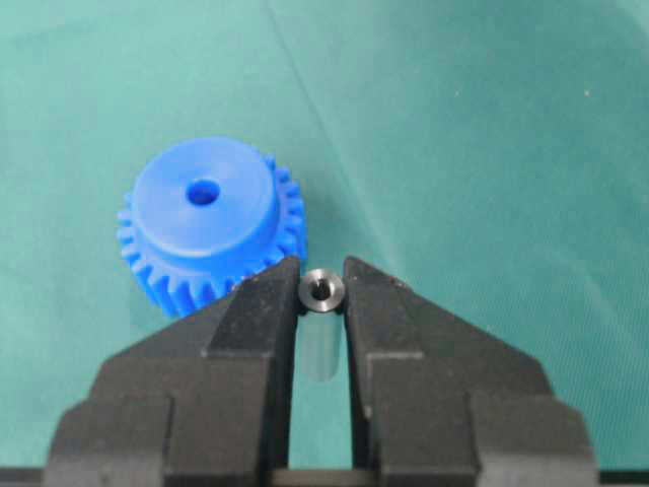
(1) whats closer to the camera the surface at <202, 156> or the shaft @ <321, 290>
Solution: the shaft @ <321, 290>
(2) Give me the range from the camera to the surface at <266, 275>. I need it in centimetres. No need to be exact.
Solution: 13 centimeters
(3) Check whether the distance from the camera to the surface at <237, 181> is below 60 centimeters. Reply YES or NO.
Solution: YES
